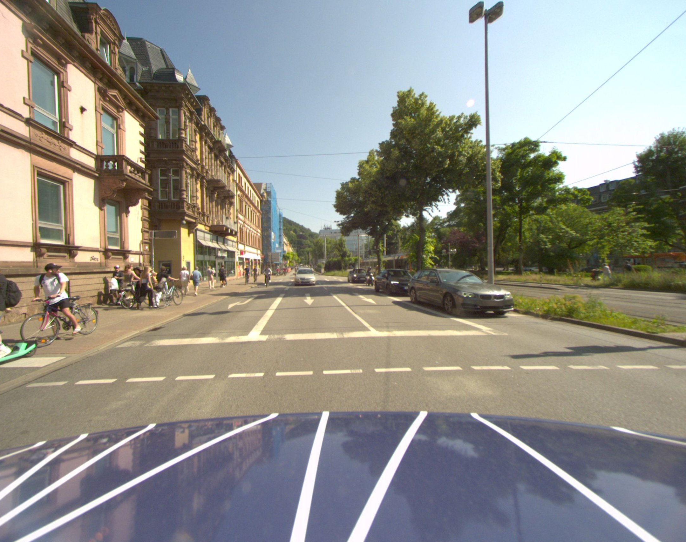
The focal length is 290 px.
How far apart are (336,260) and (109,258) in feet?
151

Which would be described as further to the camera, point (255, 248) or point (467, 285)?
point (255, 248)

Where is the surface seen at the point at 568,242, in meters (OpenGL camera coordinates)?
(42.21, 5.31, -57.06)

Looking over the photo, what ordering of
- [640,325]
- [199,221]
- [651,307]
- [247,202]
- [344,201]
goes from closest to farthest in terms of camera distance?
1. [640,325]
2. [651,307]
3. [199,221]
4. [344,201]
5. [247,202]

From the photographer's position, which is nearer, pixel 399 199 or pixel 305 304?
pixel 305 304

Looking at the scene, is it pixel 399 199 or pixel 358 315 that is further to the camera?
pixel 399 199

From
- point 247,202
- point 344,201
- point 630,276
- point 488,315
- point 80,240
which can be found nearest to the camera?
point 488,315

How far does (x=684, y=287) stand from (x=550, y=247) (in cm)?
4712

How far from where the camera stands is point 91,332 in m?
6.67

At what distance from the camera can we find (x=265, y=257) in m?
64.7

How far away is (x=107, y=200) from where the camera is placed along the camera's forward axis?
463 inches

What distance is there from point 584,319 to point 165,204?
73.5 feet

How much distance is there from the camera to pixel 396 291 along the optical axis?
49.1 feet

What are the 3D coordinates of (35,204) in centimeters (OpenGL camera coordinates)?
(-1001, 217, -880)

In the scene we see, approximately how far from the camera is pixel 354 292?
695 inches

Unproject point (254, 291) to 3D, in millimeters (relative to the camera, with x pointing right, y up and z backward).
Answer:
(-6155, -1434, -19647)

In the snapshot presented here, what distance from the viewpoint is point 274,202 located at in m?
66.8

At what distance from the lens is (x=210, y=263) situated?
2560cm

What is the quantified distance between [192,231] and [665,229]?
5377 centimetres

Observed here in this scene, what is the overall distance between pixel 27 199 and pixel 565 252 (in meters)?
67.3

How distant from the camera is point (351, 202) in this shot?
28.8 meters

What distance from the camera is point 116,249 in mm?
13018

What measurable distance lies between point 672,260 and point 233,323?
83.4m
